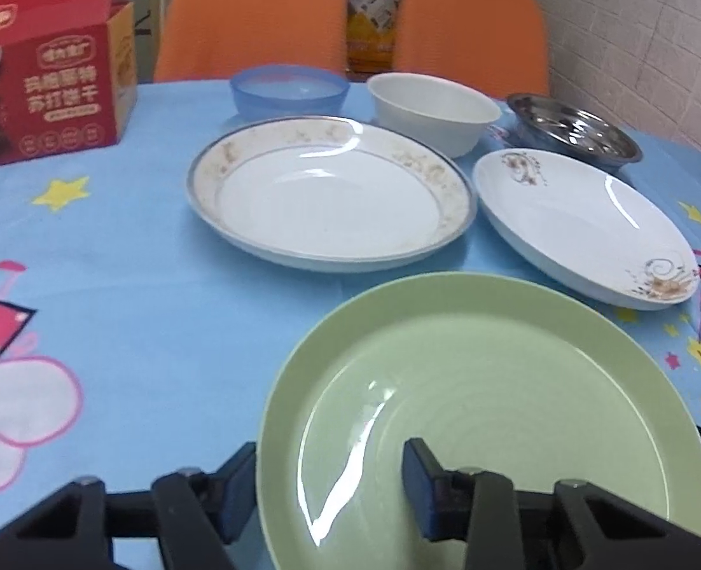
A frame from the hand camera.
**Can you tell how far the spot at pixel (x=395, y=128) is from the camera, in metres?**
0.360 m

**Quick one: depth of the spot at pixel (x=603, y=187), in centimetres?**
35.4 cm

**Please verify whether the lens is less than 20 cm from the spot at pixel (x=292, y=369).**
yes

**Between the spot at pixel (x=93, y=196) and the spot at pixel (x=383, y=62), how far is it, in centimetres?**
111.3 cm

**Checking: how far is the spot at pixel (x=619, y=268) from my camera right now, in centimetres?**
30.1 cm

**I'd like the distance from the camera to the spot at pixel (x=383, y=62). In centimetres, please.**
121.8 cm

